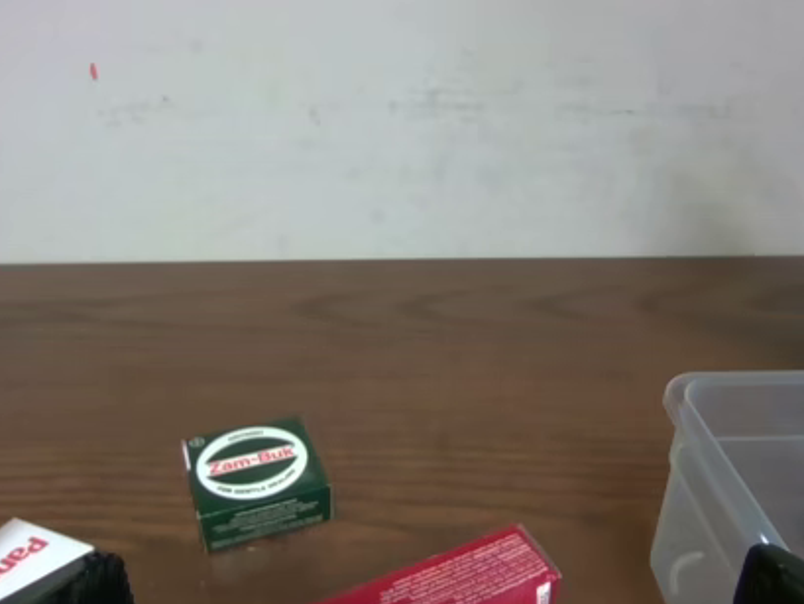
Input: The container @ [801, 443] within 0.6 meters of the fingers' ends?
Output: Yes
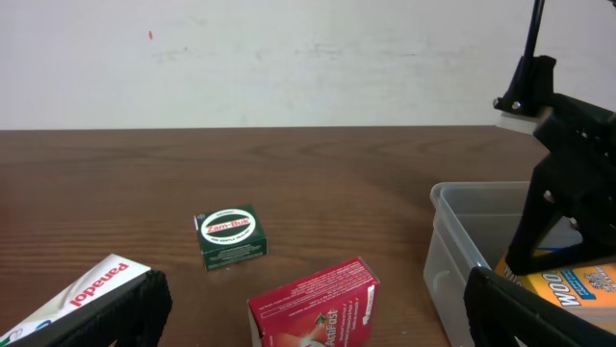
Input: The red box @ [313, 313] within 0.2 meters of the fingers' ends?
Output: Yes
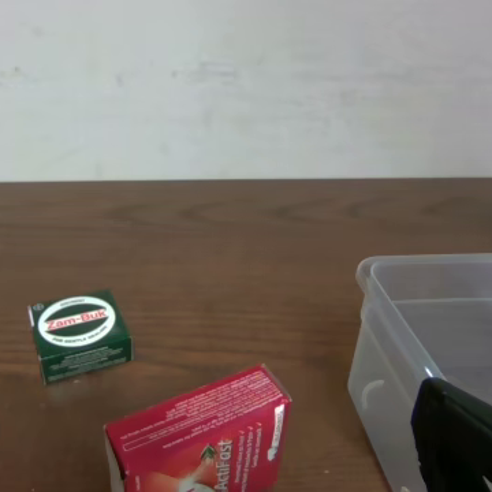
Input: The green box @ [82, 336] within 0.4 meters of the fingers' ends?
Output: Yes
